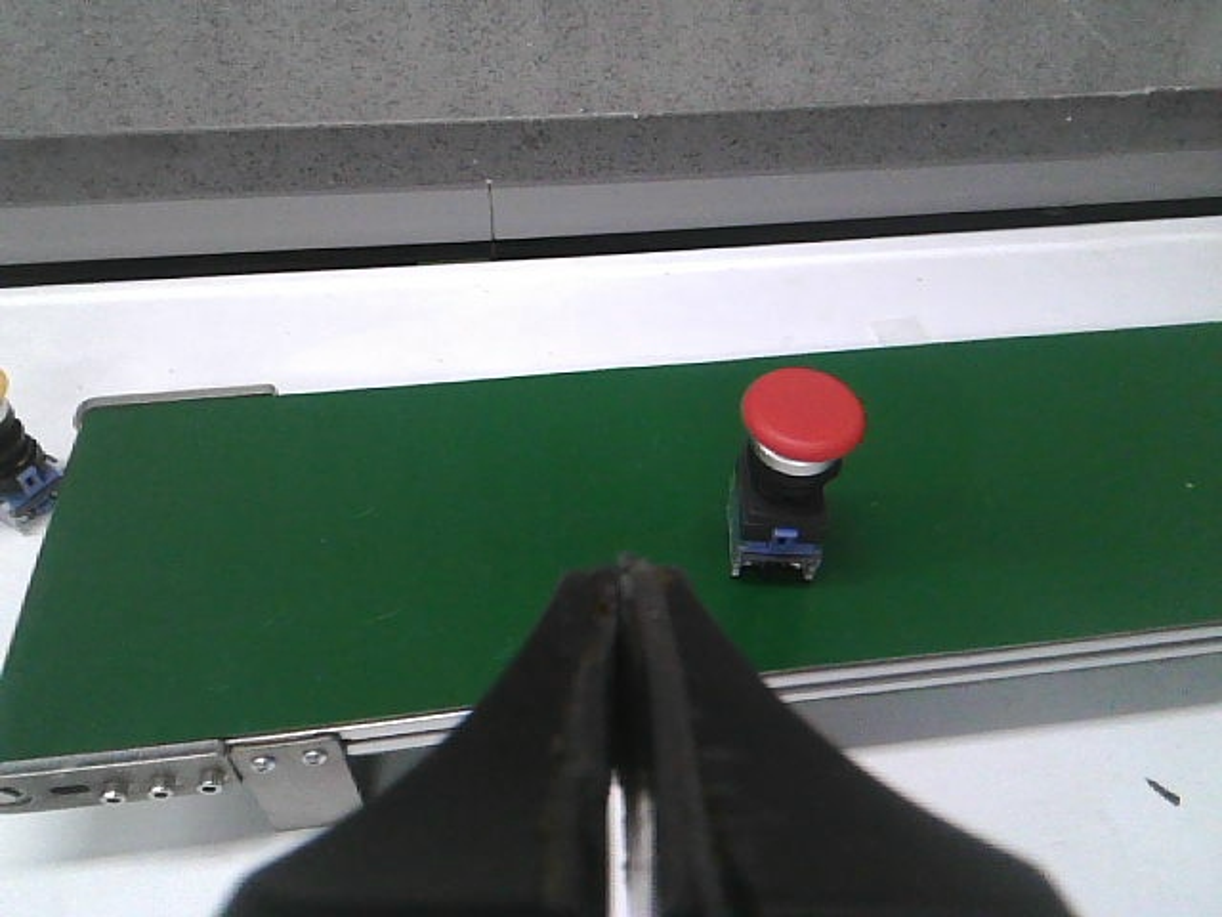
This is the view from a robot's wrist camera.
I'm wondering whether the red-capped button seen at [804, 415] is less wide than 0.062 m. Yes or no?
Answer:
Yes
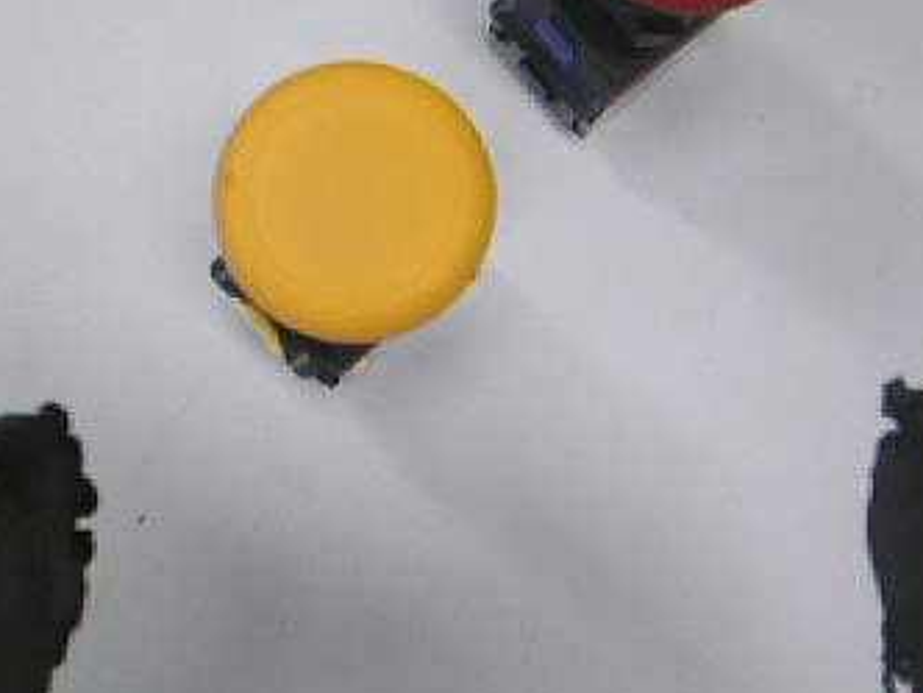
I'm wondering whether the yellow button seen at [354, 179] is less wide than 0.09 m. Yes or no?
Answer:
Yes
